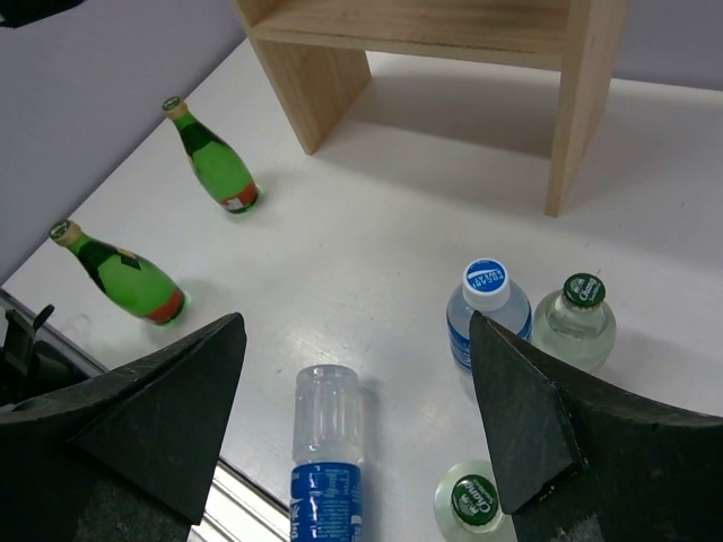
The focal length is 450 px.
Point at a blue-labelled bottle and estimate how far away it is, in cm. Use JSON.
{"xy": [324, 507], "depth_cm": 38.0}
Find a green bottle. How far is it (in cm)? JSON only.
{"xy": [127, 277], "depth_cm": 52.6}
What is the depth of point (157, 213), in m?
0.73
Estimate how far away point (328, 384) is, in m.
0.45
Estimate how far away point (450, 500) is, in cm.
28.8
